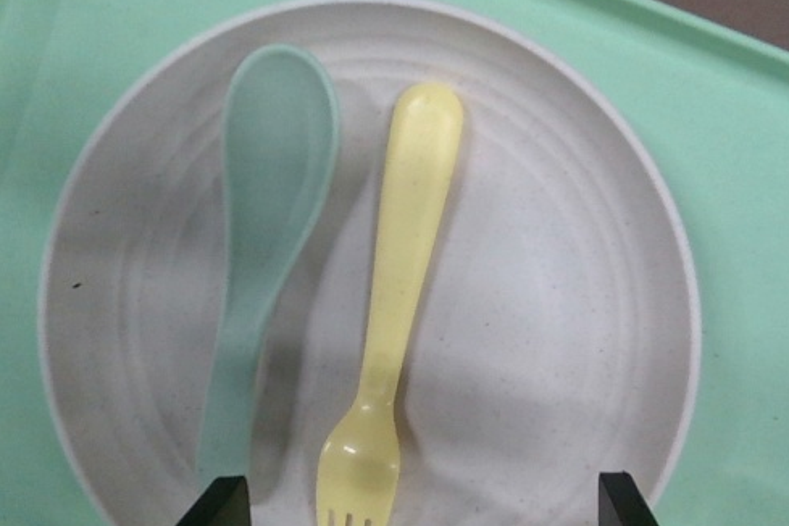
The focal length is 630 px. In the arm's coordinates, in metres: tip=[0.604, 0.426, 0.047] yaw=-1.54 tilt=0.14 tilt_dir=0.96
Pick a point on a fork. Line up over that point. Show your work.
Fork: at (357, 473)
Where the gripper would land: (448, 439)
Offset right in the picture ≈ -0.027 m
Offset up in the picture ≈ -0.008 m
Picture right, in the arm's axes = (cos(yaw), sin(yaw)) = (cos(-1.54), sin(-1.54)) = (0.031, -1.000)
Picture up, in the arm's axes = (-sin(yaw), cos(yaw)) = (1.000, 0.031)
Move = offset right * picture right + offset up * picture up = -0.027 * (0.031, -1.000) + (-0.008) * (1.000, 0.031) = (-0.009, 0.027) m
Target = tip + move = (0.604, 0.426) + (-0.009, 0.027) = (0.595, 0.453) m
Length of the move = sqrt((-0.009)^2 + 0.027^2) = 0.028 m
Lined up to begin with (within 0.02 m)? 0.028 >= 0.02, so no
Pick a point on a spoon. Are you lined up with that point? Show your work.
Spoon: at (281, 134)
Where the gripper would land: (448, 439)
Offset right in the picture ≈ -0.045 m
Offset up in the picture ≈ 0.098 m
Picture right, in the arm's axes = (cos(yaw), sin(yaw)) = (cos(-1.54), sin(-1.54)) = (0.031, -1.000)
Picture up, in the arm's axes = (-sin(yaw), cos(yaw)) = (1.000, 0.031)
Move = offset right * picture right + offset up * picture up = -0.045 * (0.031, -1.000) + 0.098 * (1.000, 0.031) = (0.097, 0.048) m
Target = tip + move = (0.604, 0.426) + (0.097, 0.048) = (0.701, 0.474) m
Length of the move = sqrt(0.097^2 + 0.048^2) = 0.108 m
Lined up (within 0.02 m)? 0.108 >= 0.02, so no
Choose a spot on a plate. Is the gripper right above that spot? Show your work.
Plate: at (554, 360)
Where the gripper would land: (448, 439)
Offset right in the picture ≈ 0.035 m
Offset up in the picture ≈ 0.027 m
Picture right, in the arm's axes = (cos(yaw), sin(yaw)) = (cos(-1.54), sin(-1.54)) = (0.031, -1.000)
Picture up, in the arm's axes = (-sin(yaw), cos(yaw)) = (1.000, 0.031)
Move = offset right * picture right + offset up * picture up = 0.035 * (0.031, -1.000) + 0.027 * (1.000, 0.031) = (0.028, -0.034) m
Target = tip + move = (0.604, 0.426) + (0.028, -0.034) = (0.632, 0.392) m
Length of the move = sqrt(0.028^2 + (-0.034)^2) = 0.044 m
Lined up (within 0.02 m)? 0.044 >= 0.02, so no
